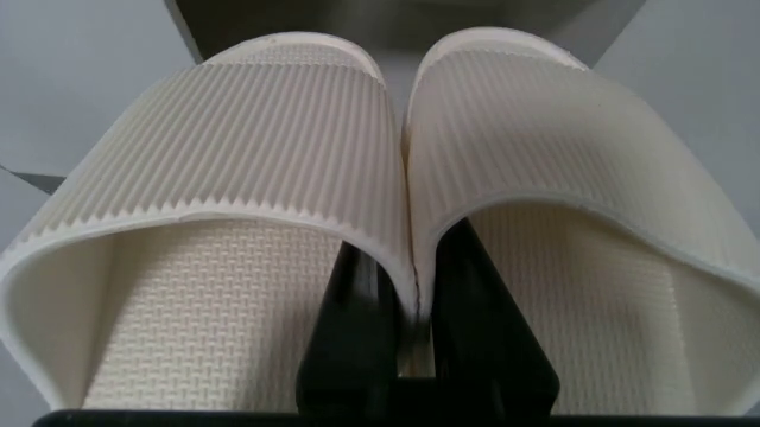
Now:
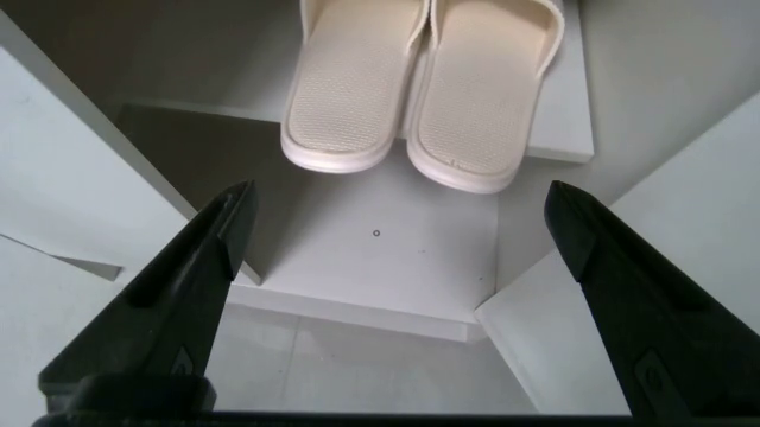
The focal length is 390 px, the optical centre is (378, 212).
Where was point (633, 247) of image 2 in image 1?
on the gripper
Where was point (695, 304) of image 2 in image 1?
on the gripper
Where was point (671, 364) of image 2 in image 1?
on the gripper
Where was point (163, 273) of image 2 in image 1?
on the gripper
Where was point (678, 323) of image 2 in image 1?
on the gripper
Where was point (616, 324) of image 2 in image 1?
on the gripper
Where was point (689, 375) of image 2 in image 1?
on the gripper
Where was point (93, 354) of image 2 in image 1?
on the gripper
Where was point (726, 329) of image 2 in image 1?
on the gripper
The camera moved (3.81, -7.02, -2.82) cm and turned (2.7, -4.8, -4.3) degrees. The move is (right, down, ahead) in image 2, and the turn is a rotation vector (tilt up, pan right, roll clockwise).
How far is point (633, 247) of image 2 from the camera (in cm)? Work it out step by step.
In image 1: it moves with the camera, so can't triangulate
Depth ~ 9.0 cm
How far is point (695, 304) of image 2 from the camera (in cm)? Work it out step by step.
In image 1: it moves with the camera, so can't triangulate
Depth ~ 7.6 cm
